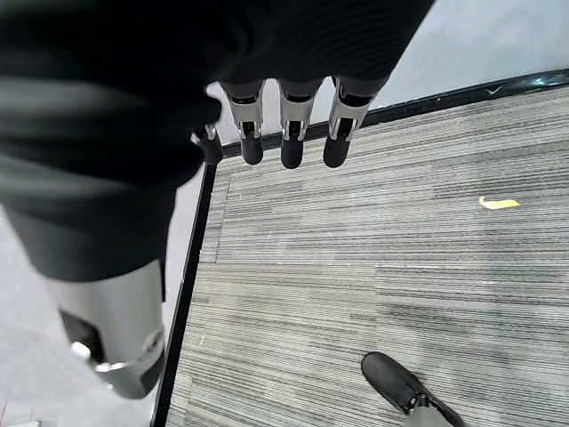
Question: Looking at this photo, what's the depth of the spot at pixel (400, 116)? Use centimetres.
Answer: Looks like 69 cm.

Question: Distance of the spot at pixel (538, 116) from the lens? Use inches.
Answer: I'd estimate 22 in.

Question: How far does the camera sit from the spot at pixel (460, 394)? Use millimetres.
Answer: It's roughly 480 mm from the lens.

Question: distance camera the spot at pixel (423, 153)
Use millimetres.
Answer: Roughly 643 mm from the viewpoint.

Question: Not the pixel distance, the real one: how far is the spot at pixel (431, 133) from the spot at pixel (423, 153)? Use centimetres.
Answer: Close to 5 cm.

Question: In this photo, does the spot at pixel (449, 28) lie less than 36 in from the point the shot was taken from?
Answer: yes

